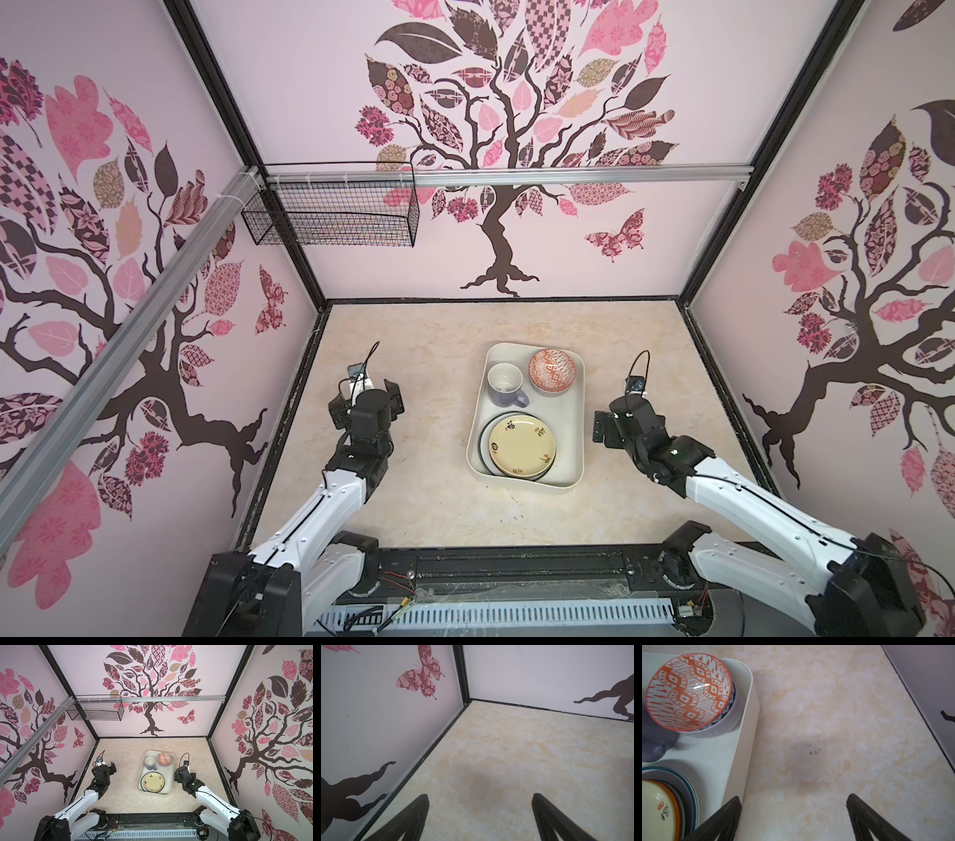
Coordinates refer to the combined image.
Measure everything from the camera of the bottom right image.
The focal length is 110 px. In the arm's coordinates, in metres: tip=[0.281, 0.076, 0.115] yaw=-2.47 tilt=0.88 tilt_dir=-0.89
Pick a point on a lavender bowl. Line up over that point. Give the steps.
Lavender bowl: pixel (723, 730)
Spot straight below the gripper: (794, 795)
Error right in the image ≈ -0.114 m
Error up in the image ≈ 0.092 m
Image right, in the arm's axes = (cos(yaw), sin(yaw)) = (cos(-2.47), sin(-2.47)) = (-0.783, -0.622)
Image up, in the arm's axes = (-sin(yaw), cos(yaw)) = (0.622, -0.783)
Move = error right · image right + error up · image up = -0.114 · (-0.783, -0.622) + 0.092 · (0.622, -0.783) = (0.146, -0.001) m
Target = tip + move = (0.281, 0.076) + (0.146, -0.001) = (0.427, 0.075) m
Length of the move = √(0.146² + (-0.001)²) = 0.146 m
Lined up before the move (within 0.02 m)? 0.146 ≥ 0.02, so no
